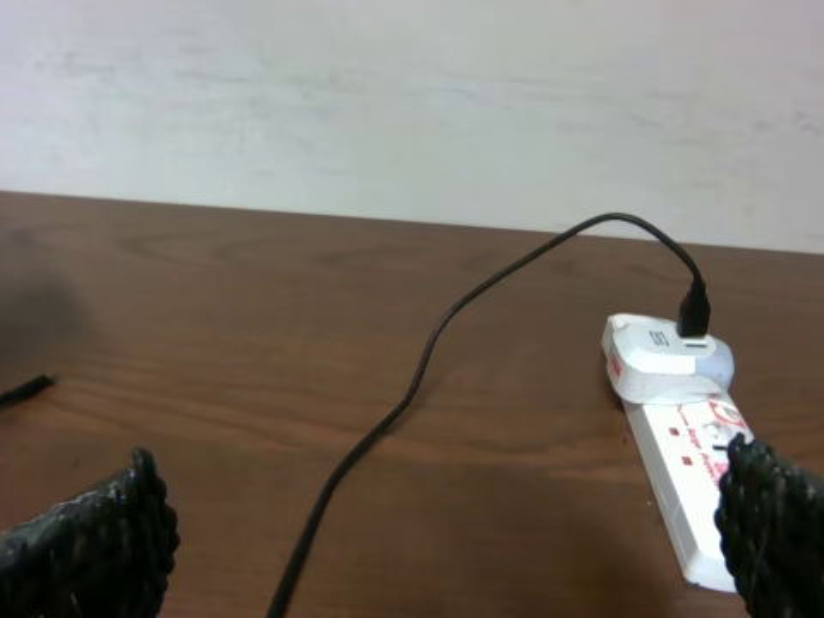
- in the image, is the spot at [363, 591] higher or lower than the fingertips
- The spot at [363, 591] is lower in the image.
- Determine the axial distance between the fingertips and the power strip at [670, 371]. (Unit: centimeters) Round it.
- It's 21 cm.
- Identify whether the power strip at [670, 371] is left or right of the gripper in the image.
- Hmm, right.
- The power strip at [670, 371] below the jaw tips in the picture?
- No.
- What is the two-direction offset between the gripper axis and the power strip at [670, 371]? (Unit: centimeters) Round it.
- It's 14 cm to the right and 10 cm down.
